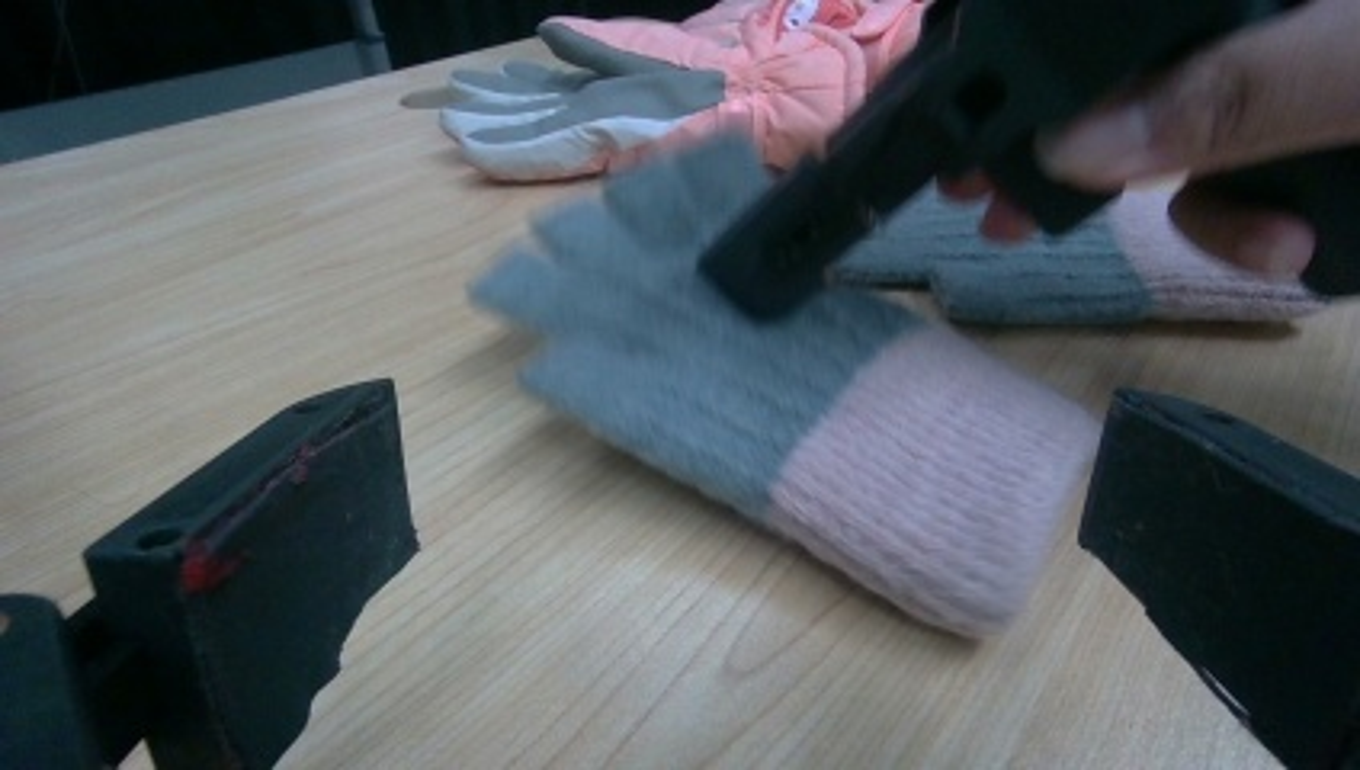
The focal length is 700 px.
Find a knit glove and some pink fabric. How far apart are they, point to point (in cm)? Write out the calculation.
Knit glove: pixel (832, 415), depth: about 16.2 cm
Pink fabric: pixel (931, 473), depth: about 15.1 cm
Difference across the image: about 2.3 cm
Depth difference = 16.2 - 15.1 = 1.1 cm
Straight-line distance = sqrt(difference across the image^2 + depth difference^2) = sqrt(2.3^2 + 1.1^2) = 2.5 cm
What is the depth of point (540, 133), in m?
0.316
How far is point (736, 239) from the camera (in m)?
0.169
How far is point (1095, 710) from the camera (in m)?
0.129
